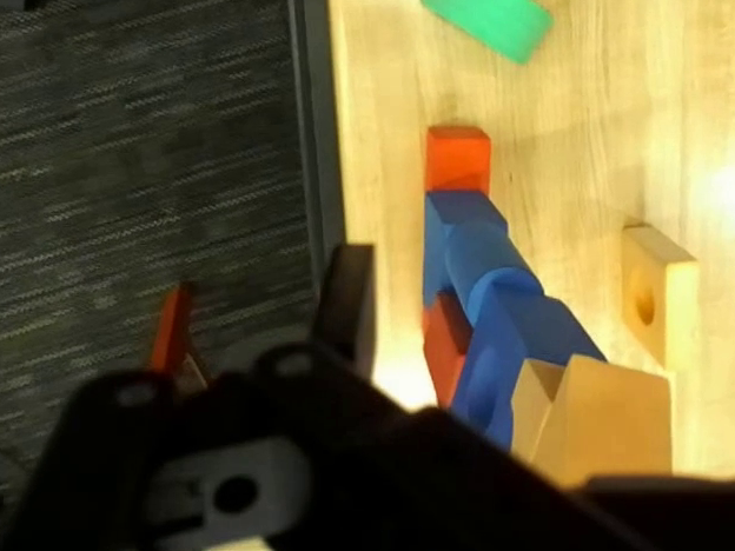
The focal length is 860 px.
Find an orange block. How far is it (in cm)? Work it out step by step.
Pixel: (458, 147)
Edges: (425, 158), (490, 160)
Span in pixels = sqrt((490 - 425)^2 + (160 - 158)^2) = 65 px
True span ≈ 4.1 cm
Distance from the camera = focal length * true span / span in pixels = 860 * 4.1 / 65 = 54.2 cm
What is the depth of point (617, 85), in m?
0.591
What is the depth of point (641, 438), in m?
0.276
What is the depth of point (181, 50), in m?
1.450
